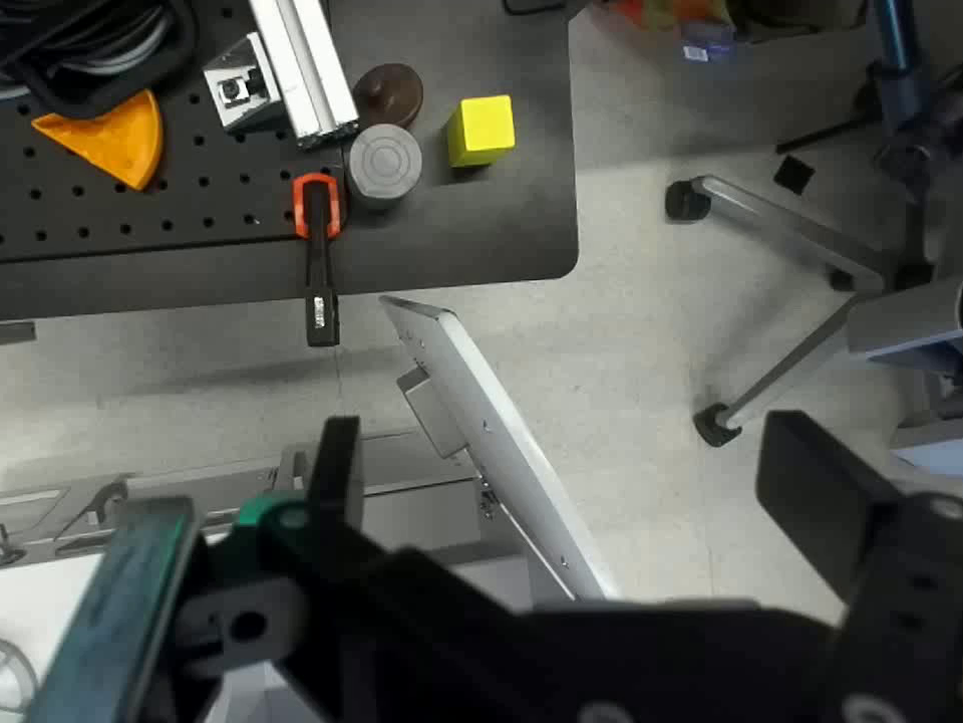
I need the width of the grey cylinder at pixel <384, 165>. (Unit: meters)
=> 0.043 metres
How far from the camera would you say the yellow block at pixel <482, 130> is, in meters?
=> 0.439 metres
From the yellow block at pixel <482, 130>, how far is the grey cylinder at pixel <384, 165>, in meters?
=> 0.062 metres
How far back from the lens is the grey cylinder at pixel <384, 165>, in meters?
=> 0.433 metres
